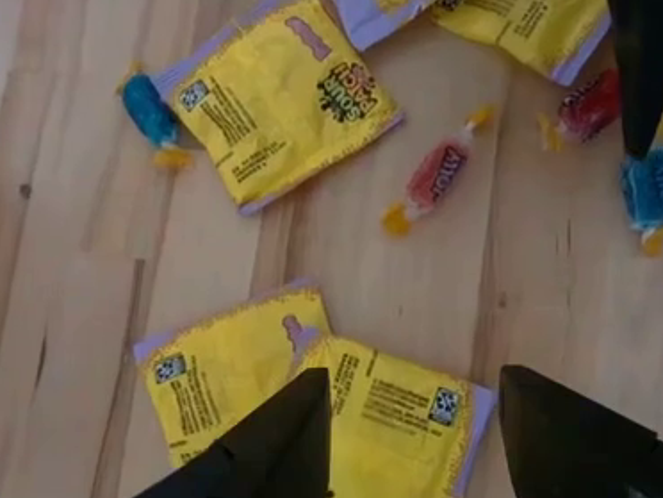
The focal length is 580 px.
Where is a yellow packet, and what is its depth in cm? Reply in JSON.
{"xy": [273, 95], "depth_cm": 23.5}
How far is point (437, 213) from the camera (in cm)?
23.1
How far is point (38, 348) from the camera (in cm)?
25.5
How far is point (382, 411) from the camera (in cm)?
21.5
